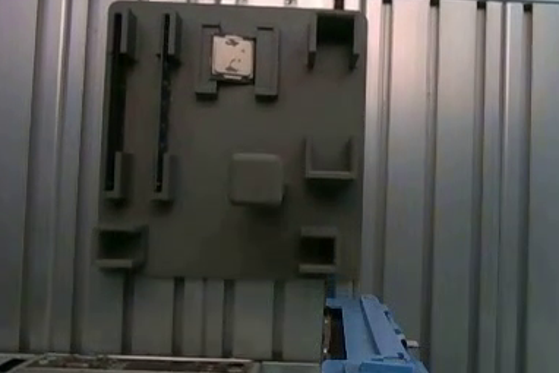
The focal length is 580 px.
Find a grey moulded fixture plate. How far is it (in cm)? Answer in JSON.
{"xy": [234, 161], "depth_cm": 32.2}
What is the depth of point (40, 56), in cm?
46.2
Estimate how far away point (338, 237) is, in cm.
42.5
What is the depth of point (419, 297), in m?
0.472
